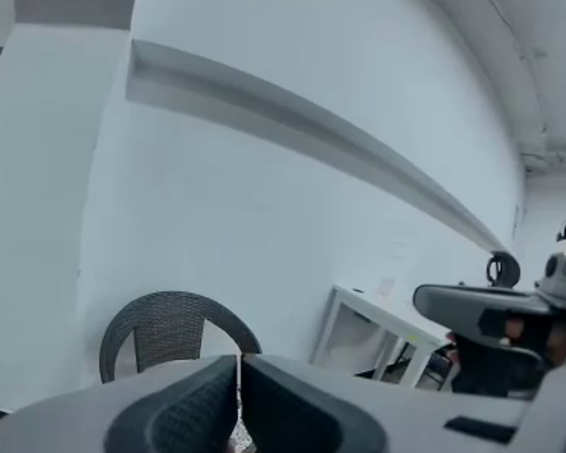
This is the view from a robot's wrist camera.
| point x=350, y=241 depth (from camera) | 1.246 meters |
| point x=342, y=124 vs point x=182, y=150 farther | Point x=342, y=124 |
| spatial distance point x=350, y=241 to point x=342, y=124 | 0.595 meters |
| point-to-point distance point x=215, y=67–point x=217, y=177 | 0.395 meters |
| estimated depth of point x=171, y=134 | 0.736 meters |
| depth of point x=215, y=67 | 0.676 meters |
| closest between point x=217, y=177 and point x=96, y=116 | Point x=96, y=116 |
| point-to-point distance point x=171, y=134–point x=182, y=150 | 0.068 meters |
